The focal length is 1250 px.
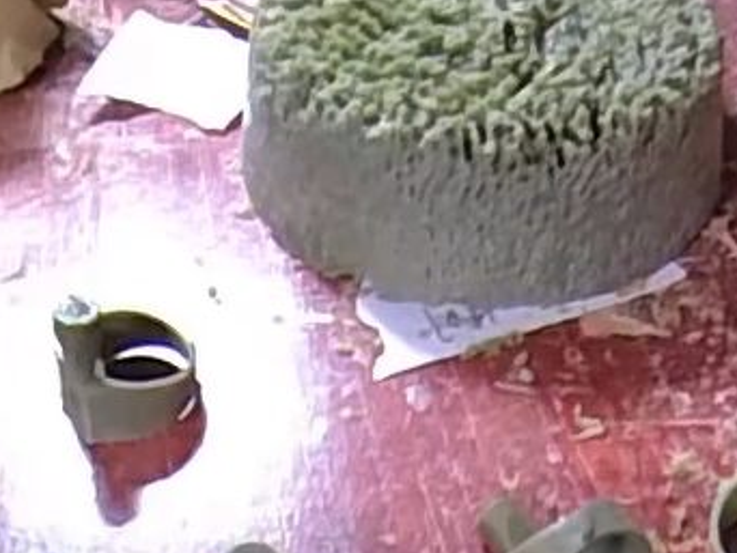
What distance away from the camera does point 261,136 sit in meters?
0.275

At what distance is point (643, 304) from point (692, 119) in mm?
41

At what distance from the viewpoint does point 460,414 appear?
0.805ft

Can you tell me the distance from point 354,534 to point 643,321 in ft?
0.262

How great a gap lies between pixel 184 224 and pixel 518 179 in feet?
0.280

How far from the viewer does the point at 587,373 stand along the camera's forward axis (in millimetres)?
251

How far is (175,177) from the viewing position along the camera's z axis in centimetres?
30.1

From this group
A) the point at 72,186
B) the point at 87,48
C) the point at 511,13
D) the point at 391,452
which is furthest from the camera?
the point at 87,48

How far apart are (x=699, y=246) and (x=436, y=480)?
8.8cm

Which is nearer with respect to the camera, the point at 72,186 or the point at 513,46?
the point at 513,46

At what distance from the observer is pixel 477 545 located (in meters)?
0.222

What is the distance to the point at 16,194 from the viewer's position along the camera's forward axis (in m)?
0.295

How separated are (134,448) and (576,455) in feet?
0.277

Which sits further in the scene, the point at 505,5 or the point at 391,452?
the point at 505,5

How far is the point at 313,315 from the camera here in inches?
10.45

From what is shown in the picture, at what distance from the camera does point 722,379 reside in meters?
0.250

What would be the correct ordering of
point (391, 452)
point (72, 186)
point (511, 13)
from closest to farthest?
point (391, 452) → point (511, 13) → point (72, 186)

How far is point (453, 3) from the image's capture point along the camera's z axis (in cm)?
26.8

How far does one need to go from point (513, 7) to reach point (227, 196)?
0.264 ft

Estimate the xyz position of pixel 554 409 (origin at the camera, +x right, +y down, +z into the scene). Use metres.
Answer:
(0.037, 0.026, 0.244)

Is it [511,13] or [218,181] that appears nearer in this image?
[511,13]

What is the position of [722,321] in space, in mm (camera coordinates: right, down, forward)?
(75, 10, 262)

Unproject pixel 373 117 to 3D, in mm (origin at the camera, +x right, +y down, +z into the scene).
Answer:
(1, -32, 248)
